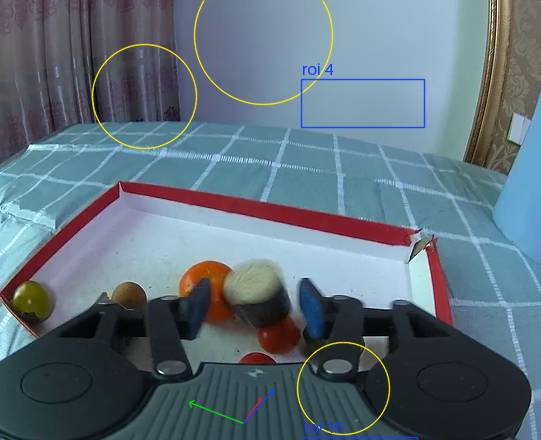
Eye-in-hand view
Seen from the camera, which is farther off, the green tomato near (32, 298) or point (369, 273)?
point (369, 273)
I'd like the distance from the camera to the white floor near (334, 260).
about 24.4cm
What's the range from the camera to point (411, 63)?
about 74.4cm
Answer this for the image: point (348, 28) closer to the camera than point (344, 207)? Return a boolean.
false
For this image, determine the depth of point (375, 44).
about 76.5cm
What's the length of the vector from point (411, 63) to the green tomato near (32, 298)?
about 105.0cm
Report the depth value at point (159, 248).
about 24.5cm
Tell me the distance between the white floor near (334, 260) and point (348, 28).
about 88.5cm
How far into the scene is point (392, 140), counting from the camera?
about 92.0cm
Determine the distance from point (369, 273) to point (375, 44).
about 86.5cm
